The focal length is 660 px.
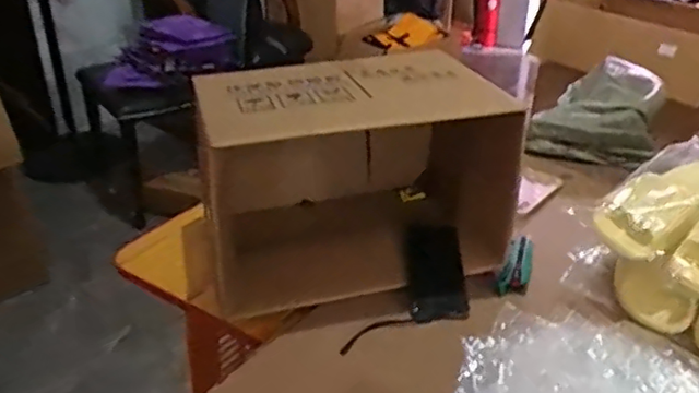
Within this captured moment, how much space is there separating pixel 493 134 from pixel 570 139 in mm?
498

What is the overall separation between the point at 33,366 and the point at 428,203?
48.55 inches

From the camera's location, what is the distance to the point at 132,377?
5.932 ft

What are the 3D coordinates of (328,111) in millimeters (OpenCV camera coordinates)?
(-26, -105, 813)

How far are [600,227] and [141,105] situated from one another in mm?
1676

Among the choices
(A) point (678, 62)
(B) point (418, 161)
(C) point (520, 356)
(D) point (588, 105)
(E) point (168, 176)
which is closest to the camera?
(C) point (520, 356)

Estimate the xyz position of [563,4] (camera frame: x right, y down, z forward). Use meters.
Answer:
(0.778, -0.699, 2.395)

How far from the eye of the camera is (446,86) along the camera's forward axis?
3.082 ft

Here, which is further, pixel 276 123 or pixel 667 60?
pixel 667 60

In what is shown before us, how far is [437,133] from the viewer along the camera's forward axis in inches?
41.51

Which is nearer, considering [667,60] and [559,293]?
[559,293]

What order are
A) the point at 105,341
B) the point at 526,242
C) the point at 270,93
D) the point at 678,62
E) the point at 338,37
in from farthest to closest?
the point at 338,37, the point at 678,62, the point at 105,341, the point at 526,242, the point at 270,93

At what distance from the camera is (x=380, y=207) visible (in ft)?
3.434

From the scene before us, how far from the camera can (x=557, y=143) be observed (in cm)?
128.0

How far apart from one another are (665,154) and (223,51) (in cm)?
152.1

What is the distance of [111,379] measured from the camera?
5.858ft

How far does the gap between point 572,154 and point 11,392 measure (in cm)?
148.3

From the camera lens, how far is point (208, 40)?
6.754 ft

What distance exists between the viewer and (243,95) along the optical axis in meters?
0.856

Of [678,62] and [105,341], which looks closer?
[105,341]

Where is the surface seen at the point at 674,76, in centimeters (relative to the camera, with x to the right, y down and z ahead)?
(113.1, -41.6, 228.8)

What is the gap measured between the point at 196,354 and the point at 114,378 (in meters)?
1.018

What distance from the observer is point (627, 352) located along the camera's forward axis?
724mm
